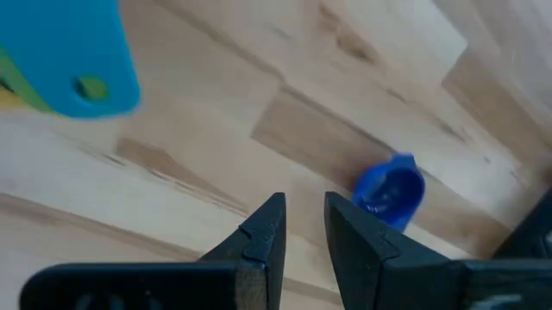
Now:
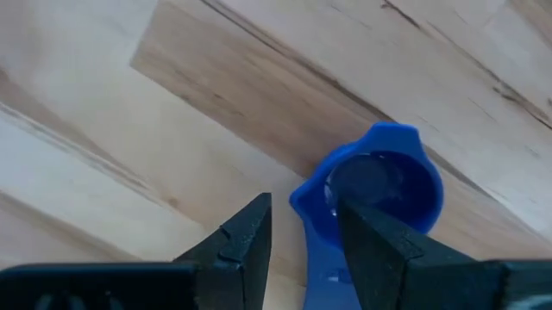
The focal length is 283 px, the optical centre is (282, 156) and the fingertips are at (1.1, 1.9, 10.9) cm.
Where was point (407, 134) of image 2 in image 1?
[409, 158]
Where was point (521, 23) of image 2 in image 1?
[447, 94]
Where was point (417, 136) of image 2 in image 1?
[413, 158]
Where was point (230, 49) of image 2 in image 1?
[308, 120]
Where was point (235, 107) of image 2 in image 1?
[310, 154]
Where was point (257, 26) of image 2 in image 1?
[322, 106]
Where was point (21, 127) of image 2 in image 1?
[169, 186]
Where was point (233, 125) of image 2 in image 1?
[309, 165]
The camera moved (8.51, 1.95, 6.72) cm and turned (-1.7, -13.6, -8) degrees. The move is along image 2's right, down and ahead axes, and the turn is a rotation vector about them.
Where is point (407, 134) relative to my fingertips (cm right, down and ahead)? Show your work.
Match in image 1: (409, 158)
Lens distortion: small
Without the rotation = (409, 158) rotated by (1.7, 13.6, 8) degrees = (500, 175)
Shift in x = 500 - 407 = 93 px
Pixels from centre = 500 - 282 = 218 px
Depth = (focal length * move right - pixels from centre * move ahead) / shift = (283 * 8.51 - 218 * 6.72) / 93 = (2408.33 - 1464.96) / 93 = 943.37 / 93 = 10.1 cm
Right of the camera = (x - centre x) * depth / focal length = (407 - 282) * 10.1 / 283 = 4.5 cm
Down from the camera = (y - centre y) * depth / focal length = (134 - 156) * 10.1 / 283 = -0.8 cm
Offset = (right, down, depth) - fingertips = (4.5, -0.8, 10.1) - (1.1, 1.9, 10.9) = (3.4, -2.7, -0.8) cm
Would the fingertips close on that exact spot? no
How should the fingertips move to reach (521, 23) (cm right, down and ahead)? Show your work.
Match in image 1: (447, 94)
Lens distortion: small
Without the rotation = (447, 94) rotated by (1.7, 13.6, 8) degrees = (565, 106)
Shift in y = 106 - 23 = 83 px
Pixels from centre = 106 - 156 = -50 px
Depth = (focal length * move down - pixels from centre * move ahead) / shift = (283 * 1.95 - (-50) * 6.72) / 83 = (551.85 - (-336)) / 83 = 887.85 / 83 = 10.7 cm
Right of the camera = (x - centre x) * depth / focal length = (521 - 282) * 10.7 / 283 = 9.0 cm
Down from the camera = (y - centre y) * depth / focal length = (23 - 156) * 10.7 / 283 = -5.0 cm
Offset = (right, down, depth) - fingertips = (9.0, -5.0, 10.7) - (1.1, 1.9, 10.9) = (7.9, -6.9, -0.2) cm
Would the fingertips close on that exact spot? no
